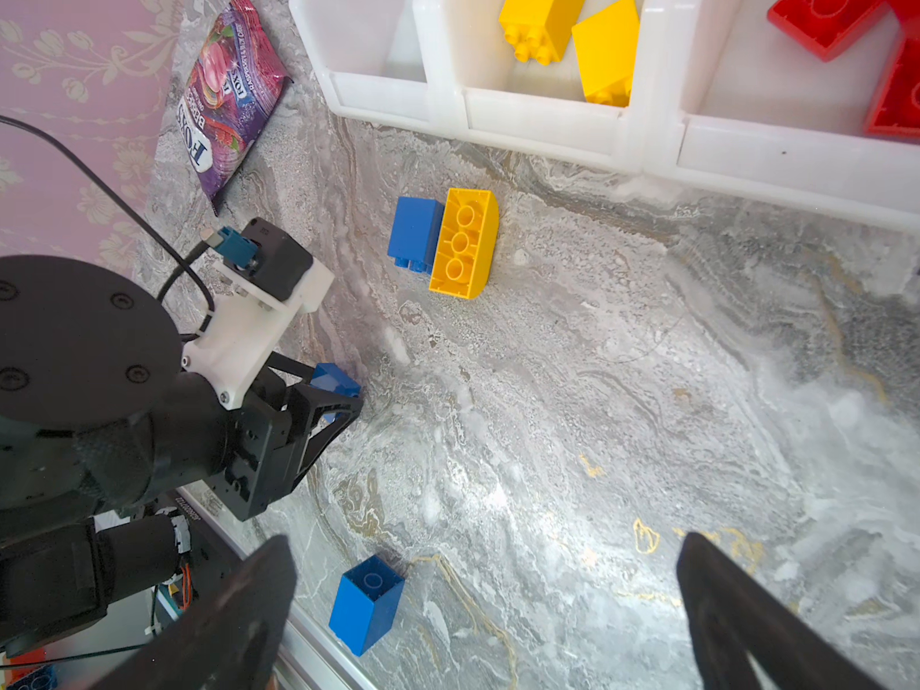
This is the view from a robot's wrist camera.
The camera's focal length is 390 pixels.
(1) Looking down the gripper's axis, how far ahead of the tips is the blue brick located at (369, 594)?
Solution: I'd say 10.1 cm.
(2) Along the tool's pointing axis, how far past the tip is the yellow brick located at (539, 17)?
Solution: Close to 20.8 cm.
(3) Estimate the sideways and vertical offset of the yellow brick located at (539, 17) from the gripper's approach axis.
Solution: It's 3.1 cm to the right and 13.9 cm up in the gripper's frame.
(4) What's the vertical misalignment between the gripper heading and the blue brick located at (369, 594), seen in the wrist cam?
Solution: Looks like 17.8 cm down.
